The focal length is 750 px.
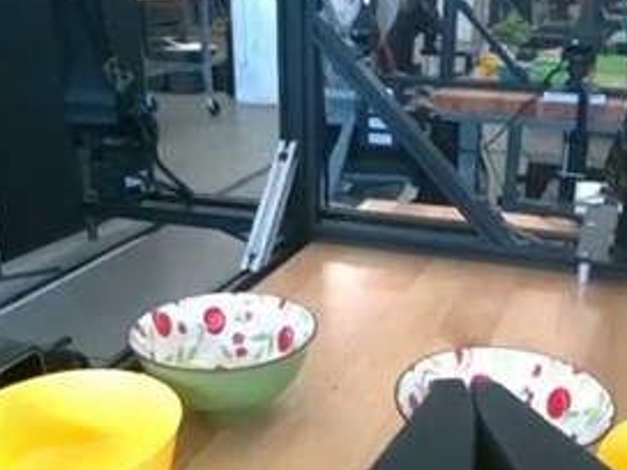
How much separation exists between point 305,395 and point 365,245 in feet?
1.273

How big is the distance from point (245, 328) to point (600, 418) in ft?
0.941

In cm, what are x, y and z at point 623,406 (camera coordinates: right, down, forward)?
(23.3, 12.9, 54.2)

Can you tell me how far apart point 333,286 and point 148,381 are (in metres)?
0.346

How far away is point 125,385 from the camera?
49.2 centimetres

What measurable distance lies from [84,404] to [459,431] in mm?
447

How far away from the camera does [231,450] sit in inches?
19.69

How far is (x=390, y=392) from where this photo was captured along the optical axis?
1.884 ft

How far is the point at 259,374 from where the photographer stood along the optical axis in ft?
1.654

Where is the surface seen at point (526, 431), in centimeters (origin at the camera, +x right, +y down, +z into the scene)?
(2.5, 2.3, 8.5)

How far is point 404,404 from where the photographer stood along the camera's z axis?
45.6 centimetres

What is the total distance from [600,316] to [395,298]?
202 millimetres

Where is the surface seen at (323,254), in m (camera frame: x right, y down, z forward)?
(0.014, 0.025, 0.916)

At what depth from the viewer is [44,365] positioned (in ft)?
1.733

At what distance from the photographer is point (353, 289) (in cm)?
79.6

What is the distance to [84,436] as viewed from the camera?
0.488 meters

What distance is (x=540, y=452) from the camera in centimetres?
7.9
